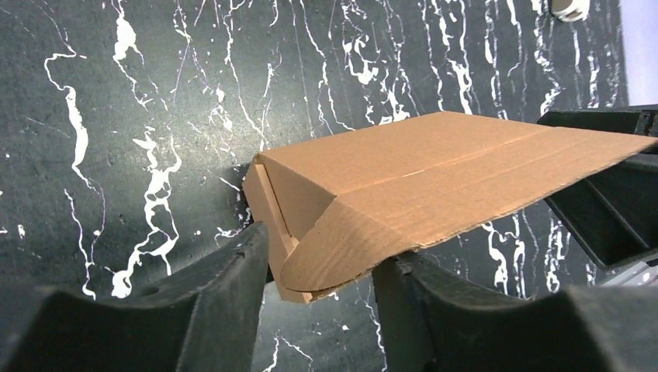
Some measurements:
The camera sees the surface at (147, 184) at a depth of 22 cm.
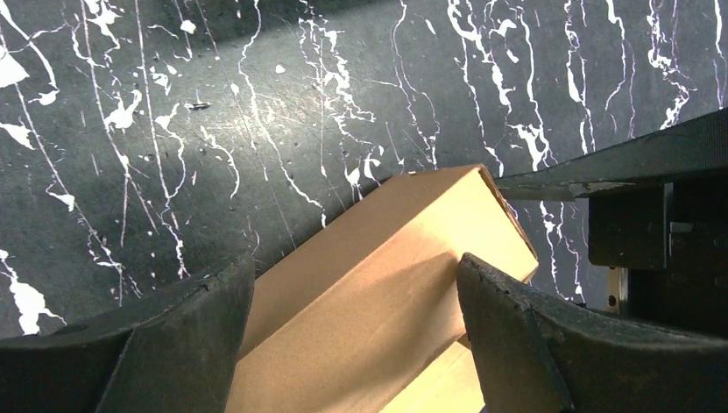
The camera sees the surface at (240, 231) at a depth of 21 cm.
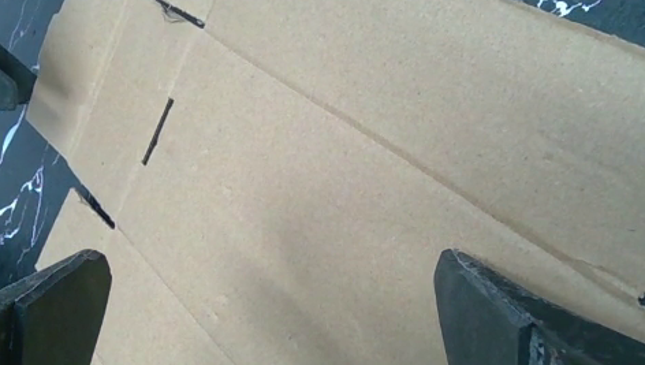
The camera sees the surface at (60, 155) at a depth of 29 cm.
